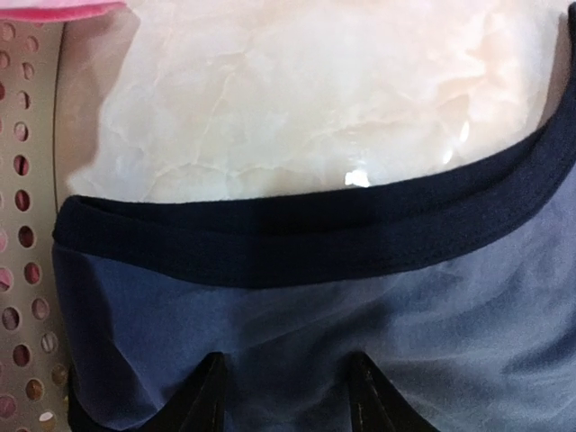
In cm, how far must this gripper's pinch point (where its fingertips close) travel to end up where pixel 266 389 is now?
1.3

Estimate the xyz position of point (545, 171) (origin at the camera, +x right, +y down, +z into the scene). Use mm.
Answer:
(88, -13, 77)

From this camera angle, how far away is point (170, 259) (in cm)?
9.6

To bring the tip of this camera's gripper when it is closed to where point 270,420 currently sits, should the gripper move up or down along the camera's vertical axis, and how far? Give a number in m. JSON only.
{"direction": "down", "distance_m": 0.026}

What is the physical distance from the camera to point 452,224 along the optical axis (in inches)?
3.22

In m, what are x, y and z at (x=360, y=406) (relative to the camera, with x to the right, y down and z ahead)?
(0.022, 0.058, 0.076)

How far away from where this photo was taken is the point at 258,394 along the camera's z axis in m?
0.10

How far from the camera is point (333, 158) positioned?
0.317 ft

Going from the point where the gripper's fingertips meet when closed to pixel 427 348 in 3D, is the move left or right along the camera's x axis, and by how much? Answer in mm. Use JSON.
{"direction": "right", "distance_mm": 47}

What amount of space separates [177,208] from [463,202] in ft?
0.31

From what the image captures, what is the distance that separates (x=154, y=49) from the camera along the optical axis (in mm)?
108

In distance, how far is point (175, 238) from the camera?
0.315 feet

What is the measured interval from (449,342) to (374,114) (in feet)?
0.26

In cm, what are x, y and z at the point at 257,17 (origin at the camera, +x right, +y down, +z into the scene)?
(-1.1, -7.4, 10.1)

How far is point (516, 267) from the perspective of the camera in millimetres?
81

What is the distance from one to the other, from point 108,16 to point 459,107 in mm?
161

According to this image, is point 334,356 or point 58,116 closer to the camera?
point 334,356

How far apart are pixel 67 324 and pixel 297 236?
0.305 feet

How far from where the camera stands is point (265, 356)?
96 mm

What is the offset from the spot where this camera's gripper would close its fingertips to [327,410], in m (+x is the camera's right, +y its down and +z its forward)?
(0.015, 0.020, 0.001)

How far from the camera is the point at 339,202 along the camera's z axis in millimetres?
92

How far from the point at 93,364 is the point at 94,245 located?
0.150 ft
